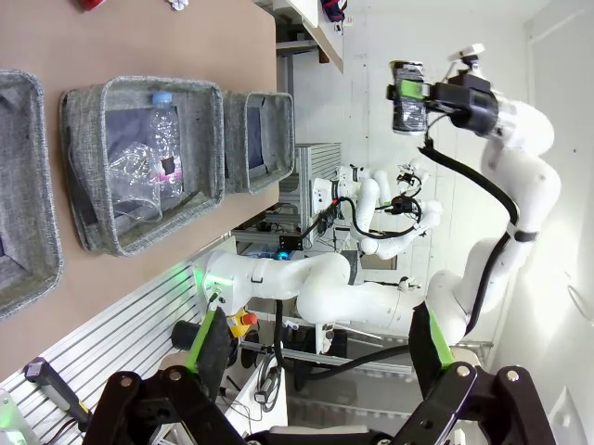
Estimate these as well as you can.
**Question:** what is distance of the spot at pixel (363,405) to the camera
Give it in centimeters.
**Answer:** 292.4 centimeters.

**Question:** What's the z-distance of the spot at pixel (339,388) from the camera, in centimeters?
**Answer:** 315.2 centimeters.

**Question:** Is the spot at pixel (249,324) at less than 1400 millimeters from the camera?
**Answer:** Yep.

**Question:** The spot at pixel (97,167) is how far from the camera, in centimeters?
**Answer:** 32.5 centimeters.

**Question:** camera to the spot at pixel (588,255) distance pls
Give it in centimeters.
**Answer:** 168.2 centimeters.

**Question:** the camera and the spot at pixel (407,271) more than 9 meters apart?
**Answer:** Nope.

